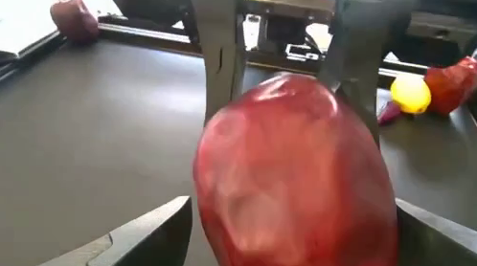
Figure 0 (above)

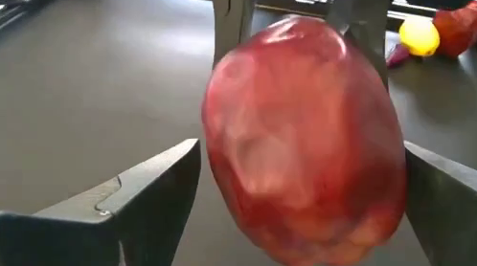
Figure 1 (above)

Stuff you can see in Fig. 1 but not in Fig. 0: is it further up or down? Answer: down
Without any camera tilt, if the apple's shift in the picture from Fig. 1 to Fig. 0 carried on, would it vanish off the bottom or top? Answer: bottom
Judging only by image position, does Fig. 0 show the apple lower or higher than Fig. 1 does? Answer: lower
